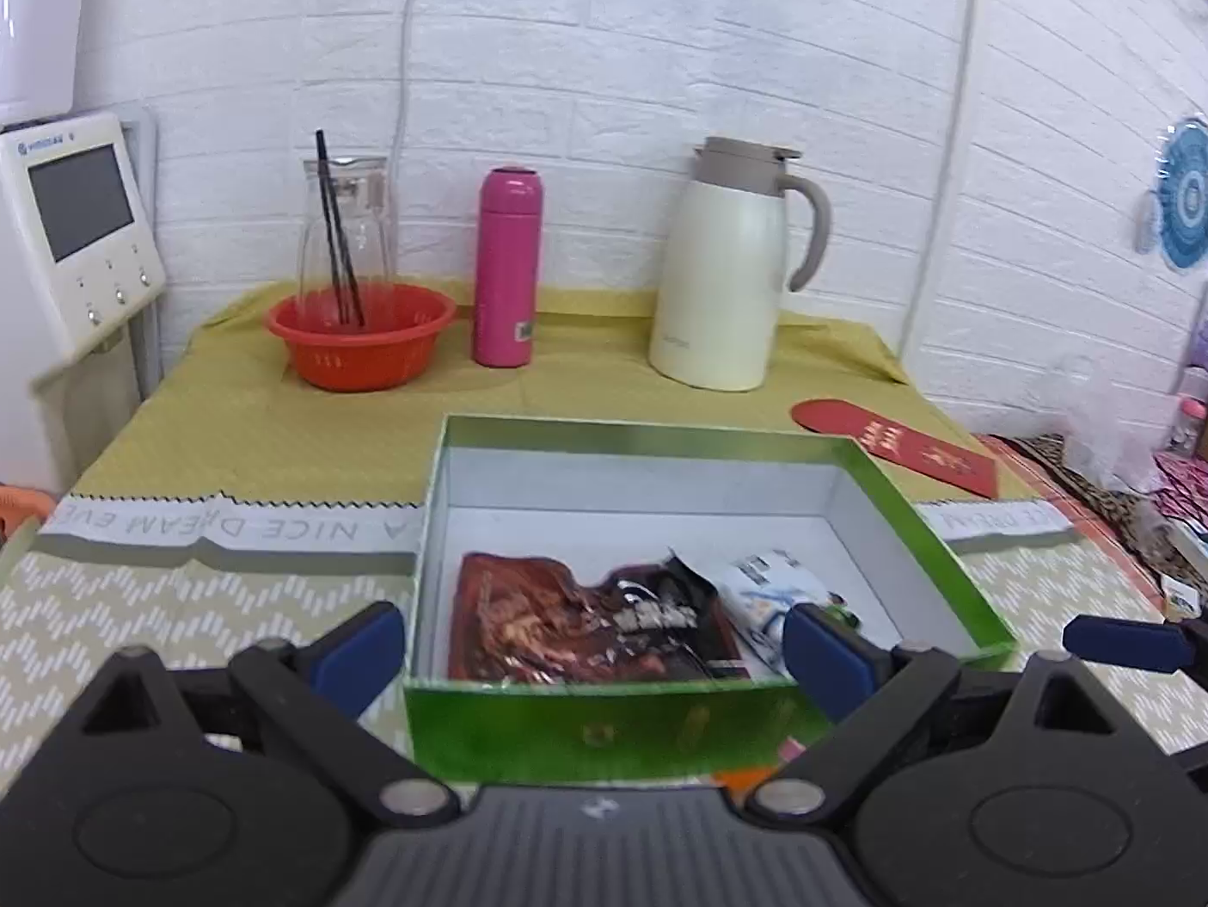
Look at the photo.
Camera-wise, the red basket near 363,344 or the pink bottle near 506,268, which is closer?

red basket

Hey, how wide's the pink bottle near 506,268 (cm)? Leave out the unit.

6.2

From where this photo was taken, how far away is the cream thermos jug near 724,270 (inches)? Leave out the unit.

24.2

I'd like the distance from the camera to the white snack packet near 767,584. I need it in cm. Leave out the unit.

34.8

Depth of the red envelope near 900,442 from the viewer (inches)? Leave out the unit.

23.9

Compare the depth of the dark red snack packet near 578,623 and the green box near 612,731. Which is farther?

dark red snack packet

